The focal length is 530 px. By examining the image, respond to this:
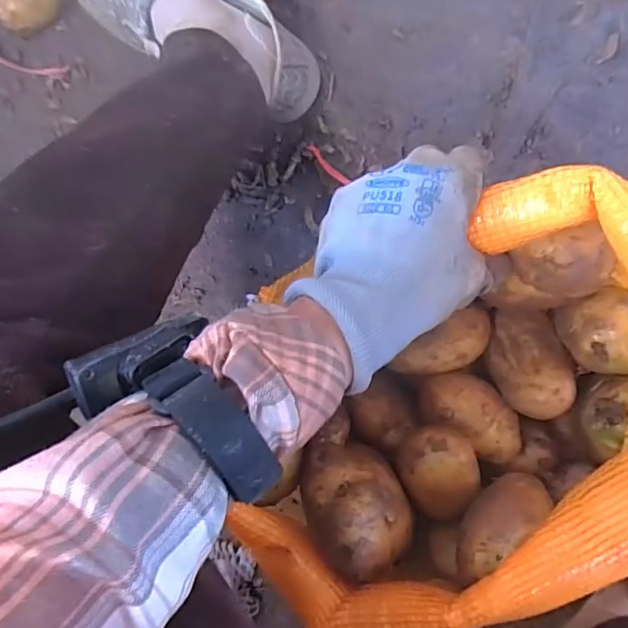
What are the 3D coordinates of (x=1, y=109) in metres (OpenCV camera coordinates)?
(-0.320, -0.207, 0.564)

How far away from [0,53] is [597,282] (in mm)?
605

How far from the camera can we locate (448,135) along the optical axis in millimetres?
497

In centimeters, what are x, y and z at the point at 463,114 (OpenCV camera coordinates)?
(13.7, -18.2, 49.7)

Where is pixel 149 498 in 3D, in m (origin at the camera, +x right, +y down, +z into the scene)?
(-0.059, 0.067, 0.188)

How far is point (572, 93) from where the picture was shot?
483 millimetres

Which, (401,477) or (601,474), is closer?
(601,474)

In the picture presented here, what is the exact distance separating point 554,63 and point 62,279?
17.77 inches

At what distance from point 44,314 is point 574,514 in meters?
0.291

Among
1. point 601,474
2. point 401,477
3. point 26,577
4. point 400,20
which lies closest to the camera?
point 26,577

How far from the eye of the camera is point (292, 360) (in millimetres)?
216

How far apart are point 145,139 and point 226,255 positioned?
0.185 meters

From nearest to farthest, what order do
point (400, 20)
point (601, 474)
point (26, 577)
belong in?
point (26, 577), point (601, 474), point (400, 20)

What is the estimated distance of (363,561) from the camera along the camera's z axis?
0.306 m

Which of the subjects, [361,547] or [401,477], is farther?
[401,477]

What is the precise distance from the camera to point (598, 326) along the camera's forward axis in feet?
1.095

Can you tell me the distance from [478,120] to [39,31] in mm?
443

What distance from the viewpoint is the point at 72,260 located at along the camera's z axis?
0.287 m

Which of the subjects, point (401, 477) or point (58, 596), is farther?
point (401, 477)

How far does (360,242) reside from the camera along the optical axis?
0.265 metres

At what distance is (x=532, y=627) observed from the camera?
395 mm

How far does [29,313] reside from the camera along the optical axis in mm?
258

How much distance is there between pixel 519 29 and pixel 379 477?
41.9 centimetres
